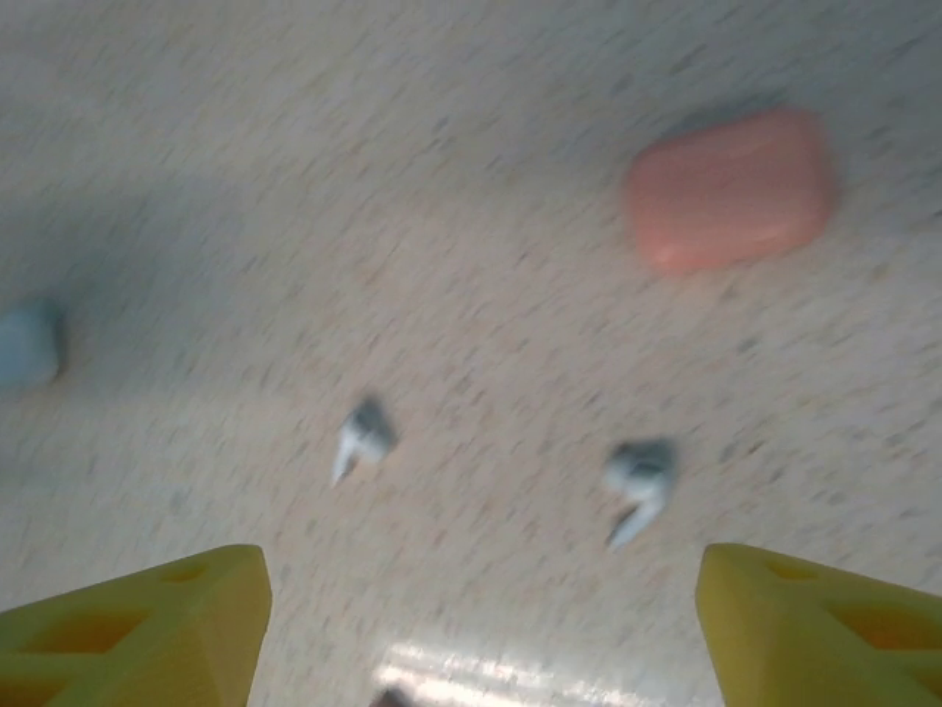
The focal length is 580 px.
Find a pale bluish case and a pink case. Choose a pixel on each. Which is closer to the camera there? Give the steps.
Pale bluish case: pixel (27, 343), depth ≈ 30.3 cm
Pink case: pixel (729, 189), depth ≈ 17.5 cm
Comparison: 17.5 < 30.3
Answer: pink case
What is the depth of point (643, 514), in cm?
19.7
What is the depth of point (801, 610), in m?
0.067
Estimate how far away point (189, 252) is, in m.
0.284
